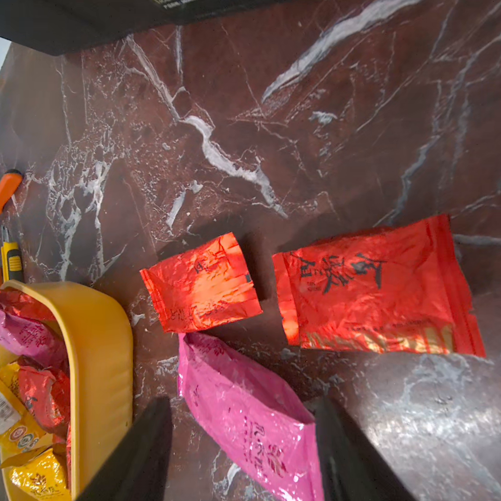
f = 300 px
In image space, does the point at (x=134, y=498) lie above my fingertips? Nope.
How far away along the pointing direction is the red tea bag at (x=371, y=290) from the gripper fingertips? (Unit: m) That'd be 0.054 metres.
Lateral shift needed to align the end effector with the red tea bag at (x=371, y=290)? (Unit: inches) It's 2.3 inches to the right.
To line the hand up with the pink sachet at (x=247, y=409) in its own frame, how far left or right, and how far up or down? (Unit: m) Shift 0.003 metres to the right and 0.070 metres down.
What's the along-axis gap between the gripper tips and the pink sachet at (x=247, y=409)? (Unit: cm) The pink sachet at (x=247, y=409): 5.2 centimetres.
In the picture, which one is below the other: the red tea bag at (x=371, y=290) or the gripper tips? The gripper tips appear below the red tea bag at (x=371, y=290) in the picture.
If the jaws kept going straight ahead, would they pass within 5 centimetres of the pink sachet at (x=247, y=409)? nope
